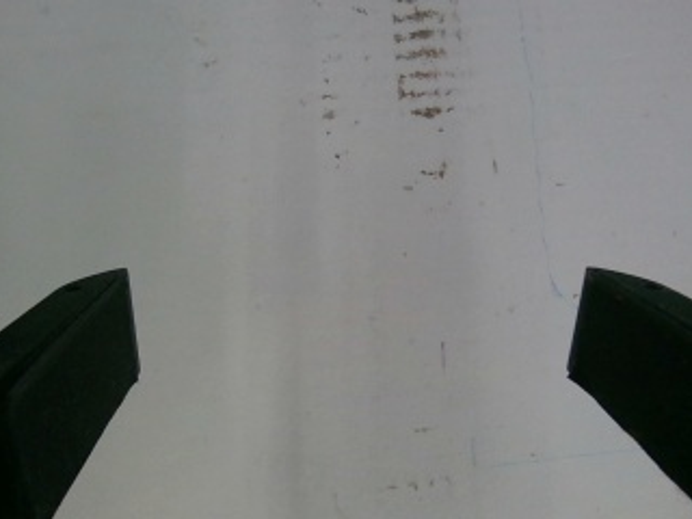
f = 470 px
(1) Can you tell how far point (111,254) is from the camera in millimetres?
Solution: It's about 225mm away.
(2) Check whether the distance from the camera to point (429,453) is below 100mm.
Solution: No.
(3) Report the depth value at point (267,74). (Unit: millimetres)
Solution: Close to 247mm.
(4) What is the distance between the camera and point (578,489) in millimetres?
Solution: It's roughly 259mm from the lens.
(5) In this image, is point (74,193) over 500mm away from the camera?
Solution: No.
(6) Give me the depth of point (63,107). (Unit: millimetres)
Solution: 226mm, roughly.
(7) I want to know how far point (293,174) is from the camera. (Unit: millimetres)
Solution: It's roughly 245mm from the lens.
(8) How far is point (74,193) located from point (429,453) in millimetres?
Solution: Somewhere around 223mm.
